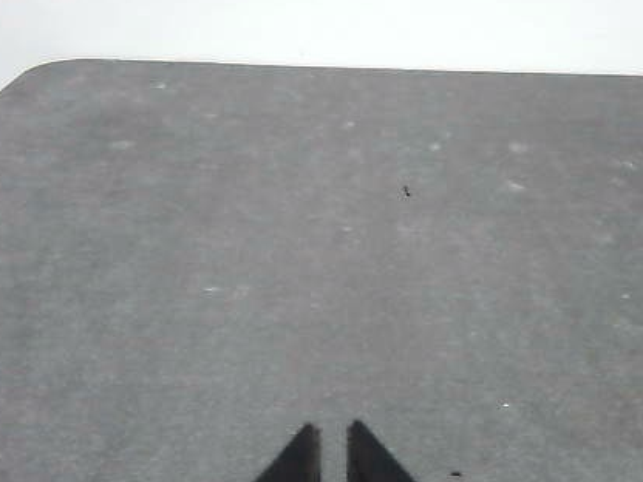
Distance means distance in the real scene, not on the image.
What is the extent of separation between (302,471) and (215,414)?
0.658ft

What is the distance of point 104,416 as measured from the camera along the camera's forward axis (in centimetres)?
29.1

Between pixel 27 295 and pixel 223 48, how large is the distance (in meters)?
0.420

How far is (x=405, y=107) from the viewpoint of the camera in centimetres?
62.8

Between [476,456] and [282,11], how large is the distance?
537 millimetres

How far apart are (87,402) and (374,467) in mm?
227

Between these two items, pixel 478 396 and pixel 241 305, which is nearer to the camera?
pixel 478 396

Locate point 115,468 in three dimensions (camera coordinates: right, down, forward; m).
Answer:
(-0.079, 0.087, 0.267)

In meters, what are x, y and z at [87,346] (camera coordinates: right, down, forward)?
(-0.110, 0.050, 0.331)

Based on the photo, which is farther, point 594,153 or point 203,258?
point 594,153

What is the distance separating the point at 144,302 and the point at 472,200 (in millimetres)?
229

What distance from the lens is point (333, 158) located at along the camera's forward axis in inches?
20.82

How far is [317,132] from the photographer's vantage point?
0.575 m

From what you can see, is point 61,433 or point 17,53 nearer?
point 61,433

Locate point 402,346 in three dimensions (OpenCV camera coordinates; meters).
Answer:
(0.039, 0.051, 0.334)

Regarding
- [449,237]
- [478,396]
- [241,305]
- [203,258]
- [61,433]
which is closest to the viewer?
[61,433]

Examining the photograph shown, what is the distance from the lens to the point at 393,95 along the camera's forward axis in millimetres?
657

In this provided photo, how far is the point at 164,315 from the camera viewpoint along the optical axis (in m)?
0.353

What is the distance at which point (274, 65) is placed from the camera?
72.6 cm

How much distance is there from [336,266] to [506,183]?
166 millimetres

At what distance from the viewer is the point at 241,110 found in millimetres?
616

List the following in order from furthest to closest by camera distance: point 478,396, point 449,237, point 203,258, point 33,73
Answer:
point 33,73
point 449,237
point 203,258
point 478,396

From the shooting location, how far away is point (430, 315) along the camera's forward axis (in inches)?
14.01
